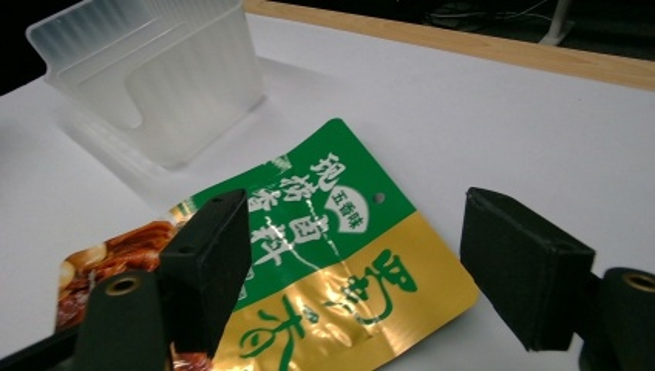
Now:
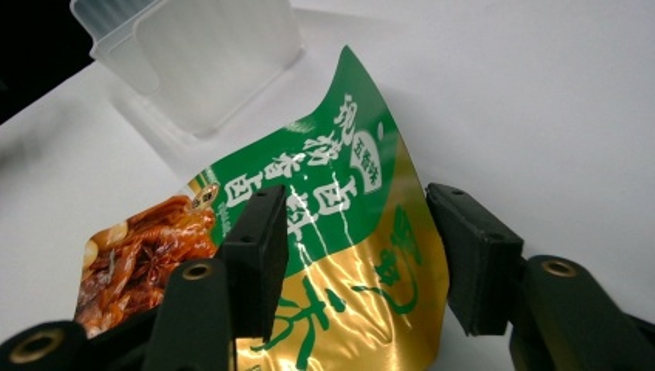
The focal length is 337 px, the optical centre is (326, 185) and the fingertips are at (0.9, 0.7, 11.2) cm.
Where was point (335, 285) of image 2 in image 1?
[310, 301]
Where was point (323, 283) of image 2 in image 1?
[300, 300]
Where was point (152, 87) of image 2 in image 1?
[131, 124]
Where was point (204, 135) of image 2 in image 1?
[174, 167]
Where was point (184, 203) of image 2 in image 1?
[167, 228]
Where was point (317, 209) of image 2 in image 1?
[293, 238]
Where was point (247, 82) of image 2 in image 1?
[217, 122]
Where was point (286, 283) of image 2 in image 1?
[268, 301]
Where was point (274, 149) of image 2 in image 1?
[252, 184]
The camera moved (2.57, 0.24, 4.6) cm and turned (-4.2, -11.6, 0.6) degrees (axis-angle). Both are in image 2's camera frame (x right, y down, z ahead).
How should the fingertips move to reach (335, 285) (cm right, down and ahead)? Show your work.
In image 1: (310, 301)
Lens distortion: small
With the camera's turn undone = (310, 301) rotated by (4.2, 11.6, -0.6) degrees = (379, 275)
Shift in x = 379 - 335 = 44 px
Pixels from centre = 379 - 326 = 53 px
Depth = (focal length * move right - pixels from centre * move ahead) / shift = (337 * 2.57 - 53 * 4.6) / 44 = (866.09 - 243.8) / 44 = 622.29 / 44 = 14.1 cm
Right of the camera = (x - centre x) * depth / focal length = (335 - 326) * 14.1 / 337 = 0.4 cm
Down from the camera = (y - centre y) * depth / focal length = (285 - 185) * 14.1 / 337 = 4.2 cm
Offset = (right, down, depth) - fingertips = (0.4, 4.2, 14.1) - (0.9, 0.7, 11.2) = (-0.5, 3.5, 2.9) cm
Would the fingertips close on that exact spot? no
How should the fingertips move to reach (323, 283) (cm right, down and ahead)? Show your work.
In image 1: (300, 300)
Lens distortion: small
With the camera's turn undone = (300, 300) rotated by (4.2, 11.6, -0.6) degrees = (369, 273)
Shift in x = 369 - 323 = 46 px
Pixels from centre = 369 - 326 = 43 px
Depth = (focal length * move right - pixels from centre * move ahead) / shift = (337 * 2.57 - 43 * 4.6) / 46 = (866.09 - 197.8) / 46 = 668.29 / 46 = 14.5 cm
Right of the camera = (x - centre x) * depth / focal length = (323 - 326) * 14.5 / 337 = -0.1 cm
Down from the camera = (y - centre y) * depth / focal length = (283 - 185) * 14.5 / 337 = 4.2 cm
Offset = (right, down, depth) - fingertips = (-0.1, 4.2, 14.5) - (0.9, 0.7, 11.2) = (-1.0, 3.5, 3.3) cm
Would the fingertips close on that exact spot? no
